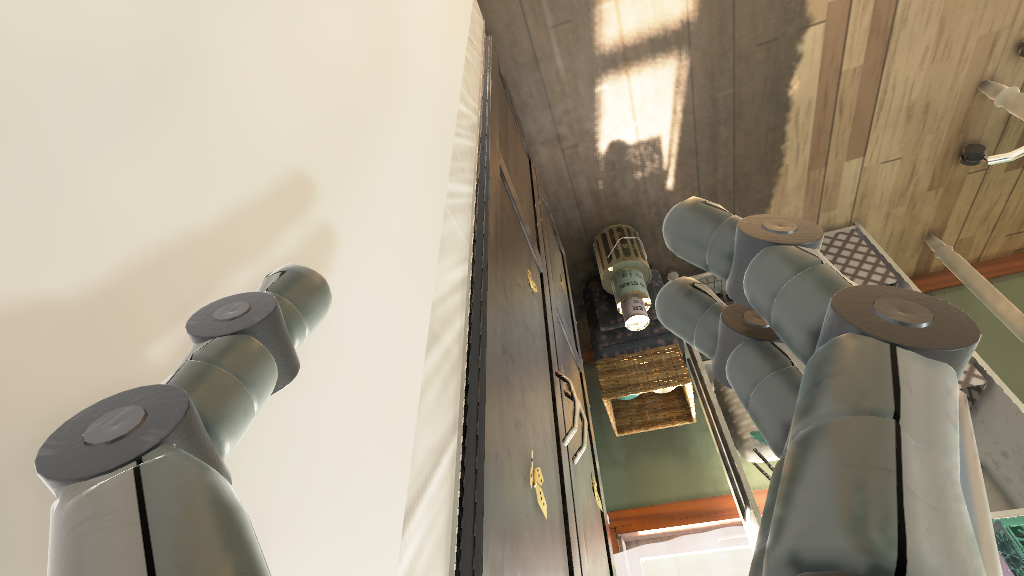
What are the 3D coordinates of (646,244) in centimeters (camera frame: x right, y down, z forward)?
(49.7, -16.1, 175.2)

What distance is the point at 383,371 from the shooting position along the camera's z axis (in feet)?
0.859

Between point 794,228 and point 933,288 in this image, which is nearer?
point 794,228

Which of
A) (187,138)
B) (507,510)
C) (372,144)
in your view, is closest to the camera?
(187,138)

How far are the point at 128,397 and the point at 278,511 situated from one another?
4.26 inches

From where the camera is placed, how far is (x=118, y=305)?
5.18 inches

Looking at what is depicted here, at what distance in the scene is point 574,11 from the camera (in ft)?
3.958

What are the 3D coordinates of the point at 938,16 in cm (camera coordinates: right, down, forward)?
(111.2, -70.8, 123.5)

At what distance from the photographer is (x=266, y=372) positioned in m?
0.098

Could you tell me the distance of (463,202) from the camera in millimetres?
557

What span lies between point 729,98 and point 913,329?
1534 millimetres

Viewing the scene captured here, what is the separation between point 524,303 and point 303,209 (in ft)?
1.857

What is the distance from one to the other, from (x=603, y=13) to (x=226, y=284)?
1.299m

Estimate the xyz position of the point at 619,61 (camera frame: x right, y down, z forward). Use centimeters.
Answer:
(29.4, -61.9, 129.5)

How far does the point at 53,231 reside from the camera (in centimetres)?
12.1

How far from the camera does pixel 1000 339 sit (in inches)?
64.86

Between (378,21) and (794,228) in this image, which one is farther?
(378,21)

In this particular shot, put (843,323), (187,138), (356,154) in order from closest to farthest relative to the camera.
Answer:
(843,323) → (187,138) → (356,154)

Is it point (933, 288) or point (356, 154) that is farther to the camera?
point (933, 288)

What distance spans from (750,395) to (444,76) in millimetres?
561

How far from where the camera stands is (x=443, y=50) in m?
0.600

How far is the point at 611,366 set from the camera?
60.68 inches

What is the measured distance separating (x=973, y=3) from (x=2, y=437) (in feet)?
6.134
